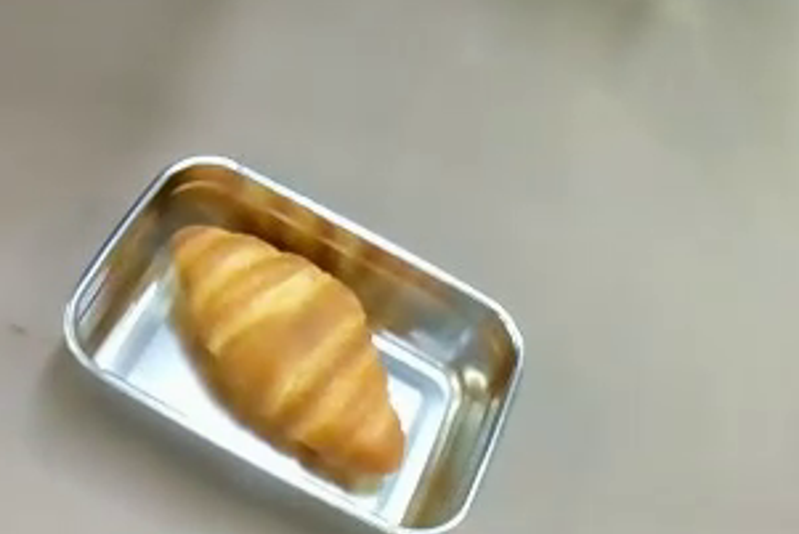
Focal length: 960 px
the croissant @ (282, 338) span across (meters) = 0.075
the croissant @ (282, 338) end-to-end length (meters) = 0.130
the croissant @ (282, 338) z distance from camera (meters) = 0.415
